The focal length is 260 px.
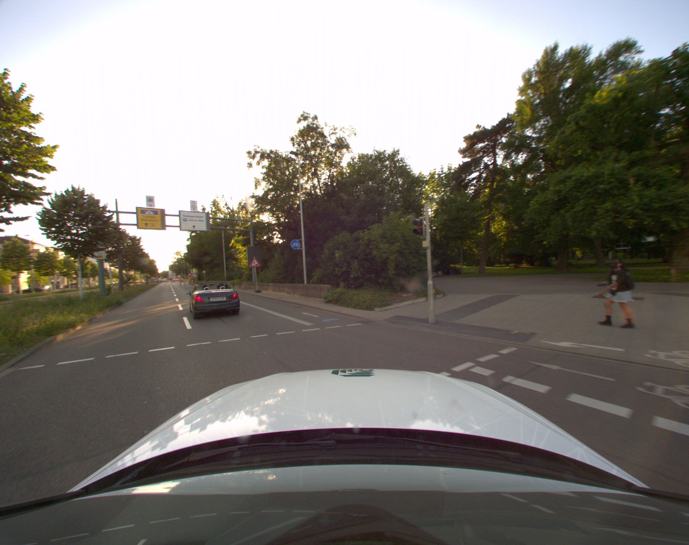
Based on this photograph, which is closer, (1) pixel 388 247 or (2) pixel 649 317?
(2) pixel 649 317

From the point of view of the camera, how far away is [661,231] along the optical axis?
13.7 metres

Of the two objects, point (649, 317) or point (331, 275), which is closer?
point (649, 317)

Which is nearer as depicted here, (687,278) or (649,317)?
(649,317)

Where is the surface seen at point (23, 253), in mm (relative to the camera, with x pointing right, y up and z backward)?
(-41395, 2207, -32742)

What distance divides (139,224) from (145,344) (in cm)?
1846

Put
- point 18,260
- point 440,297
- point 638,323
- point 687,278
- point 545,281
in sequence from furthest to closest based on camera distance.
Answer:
1. point 18,260
2. point 545,281
3. point 687,278
4. point 440,297
5. point 638,323

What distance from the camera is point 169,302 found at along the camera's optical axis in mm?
18046

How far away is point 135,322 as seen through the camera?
32.3 ft

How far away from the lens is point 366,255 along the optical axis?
1307 centimetres

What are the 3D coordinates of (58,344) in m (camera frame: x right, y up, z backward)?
(-7.63, -1.91, -6.77)

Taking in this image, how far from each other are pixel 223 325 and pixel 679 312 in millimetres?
13123

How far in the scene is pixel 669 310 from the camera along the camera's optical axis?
23.4ft

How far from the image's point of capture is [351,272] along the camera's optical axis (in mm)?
12698

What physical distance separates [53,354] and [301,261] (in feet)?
41.4

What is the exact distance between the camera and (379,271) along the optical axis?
42.6ft

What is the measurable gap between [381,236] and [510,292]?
687 centimetres

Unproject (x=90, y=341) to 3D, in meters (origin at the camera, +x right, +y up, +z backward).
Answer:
(-7.13, -1.90, -7.10)

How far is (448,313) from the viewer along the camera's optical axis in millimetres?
8900

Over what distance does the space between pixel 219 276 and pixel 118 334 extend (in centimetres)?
3674

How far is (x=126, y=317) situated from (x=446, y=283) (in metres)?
20.4

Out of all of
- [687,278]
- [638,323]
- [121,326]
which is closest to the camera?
[638,323]

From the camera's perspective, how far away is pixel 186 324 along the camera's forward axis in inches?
358
